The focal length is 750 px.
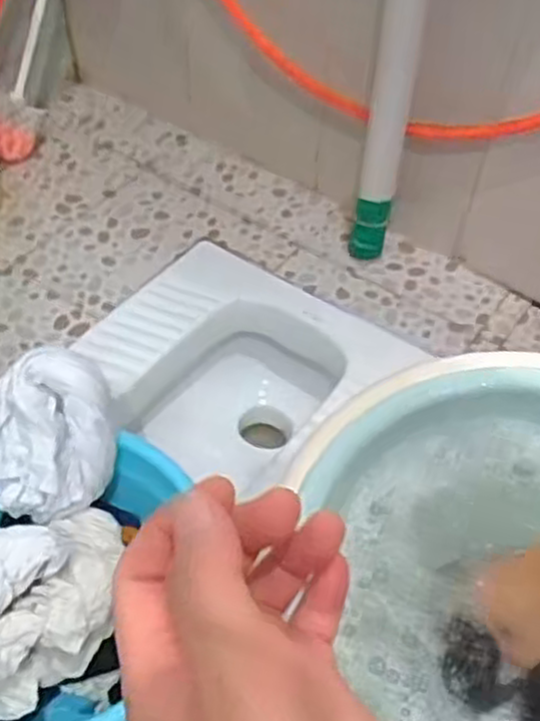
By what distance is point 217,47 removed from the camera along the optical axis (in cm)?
115.3

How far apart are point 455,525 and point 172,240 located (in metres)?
0.795

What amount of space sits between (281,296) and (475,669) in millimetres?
707

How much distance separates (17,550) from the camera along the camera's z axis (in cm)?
63.6

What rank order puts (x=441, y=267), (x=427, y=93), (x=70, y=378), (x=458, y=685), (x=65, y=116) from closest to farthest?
1. (x=458, y=685)
2. (x=70, y=378)
3. (x=427, y=93)
4. (x=441, y=267)
5. (x=65, y=116)

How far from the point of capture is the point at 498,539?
1.688ft

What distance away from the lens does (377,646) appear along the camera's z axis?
1.528ft

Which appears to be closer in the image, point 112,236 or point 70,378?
point 70,378

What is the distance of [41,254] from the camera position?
3.696 feet

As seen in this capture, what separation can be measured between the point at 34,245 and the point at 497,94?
66.2cm

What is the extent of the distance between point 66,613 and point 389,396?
324 mm

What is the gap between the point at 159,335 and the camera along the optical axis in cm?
103.7

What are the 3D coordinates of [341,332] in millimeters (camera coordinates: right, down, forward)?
(98, -35, 1058)

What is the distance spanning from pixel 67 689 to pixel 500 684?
1.322 ft

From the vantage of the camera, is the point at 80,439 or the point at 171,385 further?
the point at 171,385

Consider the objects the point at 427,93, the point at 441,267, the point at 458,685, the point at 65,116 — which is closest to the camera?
the point at 458,685

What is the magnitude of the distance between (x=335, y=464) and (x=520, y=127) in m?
0.606

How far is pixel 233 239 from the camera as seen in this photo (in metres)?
1.185

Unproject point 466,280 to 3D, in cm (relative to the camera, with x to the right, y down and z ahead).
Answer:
(29.1, -11.4, 114.3)

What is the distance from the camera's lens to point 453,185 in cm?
111.3

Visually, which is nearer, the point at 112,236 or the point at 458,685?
the point at 458,685

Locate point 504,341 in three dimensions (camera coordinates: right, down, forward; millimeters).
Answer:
(329, -23, 1065)

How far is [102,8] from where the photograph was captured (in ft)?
4.043
